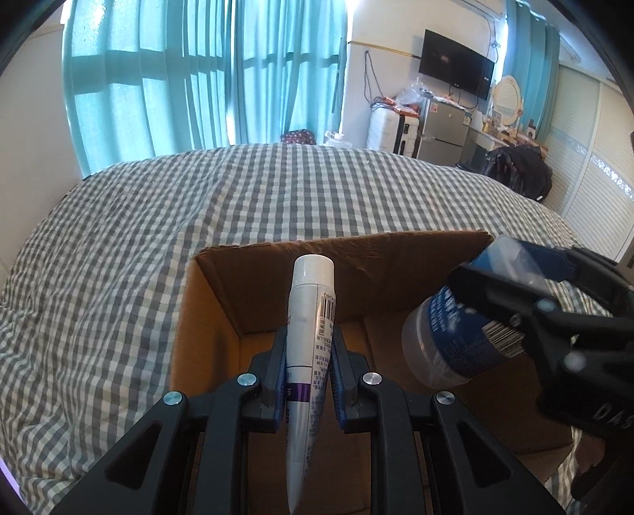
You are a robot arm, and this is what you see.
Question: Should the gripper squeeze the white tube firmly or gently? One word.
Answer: Gently

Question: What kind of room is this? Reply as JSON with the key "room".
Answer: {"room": "bedroom"}

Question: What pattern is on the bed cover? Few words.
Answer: Gingham-style checks

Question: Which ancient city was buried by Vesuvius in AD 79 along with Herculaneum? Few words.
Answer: Pompeii

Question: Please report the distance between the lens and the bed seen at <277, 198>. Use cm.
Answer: 32.3 cm

